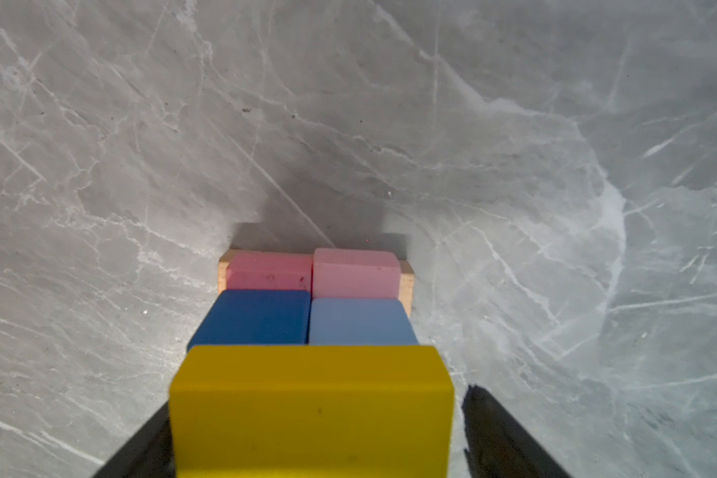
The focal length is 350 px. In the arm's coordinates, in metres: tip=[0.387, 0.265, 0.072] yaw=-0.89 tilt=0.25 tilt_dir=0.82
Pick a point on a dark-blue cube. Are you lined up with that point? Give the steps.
Dark-blue cube: pixel (251, 318)
Spot straight below the gripper: (326, 406)
Error right in the picture ≈ -0.022 m
Error up in the picture ≈ 0.019 m
Picture right, in the arm's axes = (cos(yaw), sin(yaw)) = (cos(-0.89), sin(-0.89)) = (0.629, -0.777)
Picture up, in the arm's axes = (-sin(yaw), cos(yaw)) = (0.777, 0.629)
Move = error right × picture right + error up × picture up = -0.022 × (0.629, -0.777) + 0.019 × (0.777, 0.629) = (0.001, 0.029) m
New position = tip + move = (0.387, 0.265) + (0.001, 0.029) = (0.388, 0.294) m
Distance to move = √(0.001² + 0.029²) = 0.029 m
Lined up (within 0.02 m)? 0.029 ≥ 0.02, so no
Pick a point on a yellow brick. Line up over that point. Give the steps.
Yellow brick: pixel (312, 423)
Spot straight below the gripper: (326, 406)
Error right in the picture ≈ -0.002 m
Error up in the picture ≈ 0.012 m (measured in the arm's xy plane; from this camera angle, the point appears below the landing spot)
Picture right, in the arm's axes = (cos(yaw), sin(yaw)) = (cos(-0.89), sin(-0.89)) = (0.629, -0.777)
Picture up, in the arm's axes = (-sin(yaw), cos(yaw)) = (0.777, 0.629)
Move = error right × picture right + error up × picture up = -0.002 × (0.629, -0.777) + 0.012 × (0.777, 0.629) = (0.008, 0.009) m
New position = tip + move = (0.387, 0.265) + (0.008, 0.009) = (0.395, 0.274) m
Distance to move = √(0.008² + 0.009²) = 0.012 m
Already lined up (within 0.02 m)? 0.012 < 0.02, so yes
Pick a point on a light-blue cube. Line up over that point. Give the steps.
Light-blue cube: pixel (358, 329)
Spot straight below the gripper: (326, 406)
Error right in the picture ≈ 0.008 m
Error up in the picture ≈ 0.017 m
Picture right, in the arm's axes = (cos(yaw), sin(yaw)) = (cos(-0.89), sin(-0.89)) = (0.629, -0.777)
Picture up, in the arm's axes = (-sin(yaw), cos(yaw)) = (0.777, 0.629)
Move = error right × picture right + error up × picture up = 0.008 × (0.629, -0.777) + 0.017 × (0.777, 0.629) = (0.018, 0.004) m
New position = tip + move = (0.387, 0.265) + (0.018, 0.004) = (0.405, 0.269) m
Distance to move = √(0.018² + 0.004²) = 0.018 m
Already lined up (within 0.02 m)? 0.018 < 0.02, so yes
